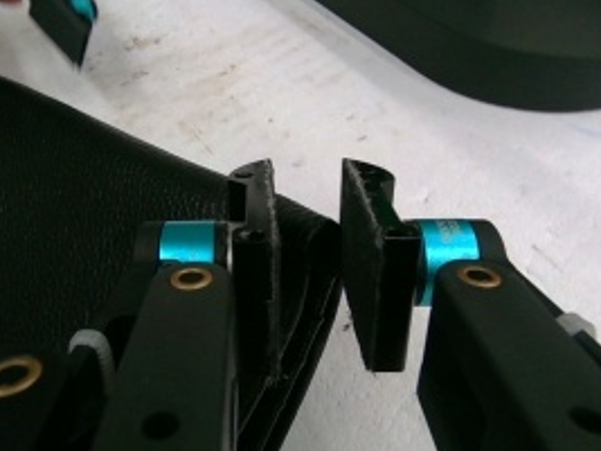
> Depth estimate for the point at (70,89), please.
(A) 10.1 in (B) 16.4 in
(A) 10.1 in
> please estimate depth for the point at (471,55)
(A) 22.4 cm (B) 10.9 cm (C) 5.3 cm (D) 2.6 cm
(A) 22.4 cm
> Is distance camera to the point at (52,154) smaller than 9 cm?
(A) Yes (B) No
(B) No
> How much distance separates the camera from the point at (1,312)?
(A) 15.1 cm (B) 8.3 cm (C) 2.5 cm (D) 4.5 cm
(A) 15.1 cm
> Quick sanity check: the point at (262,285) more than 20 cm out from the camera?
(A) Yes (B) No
(B) No
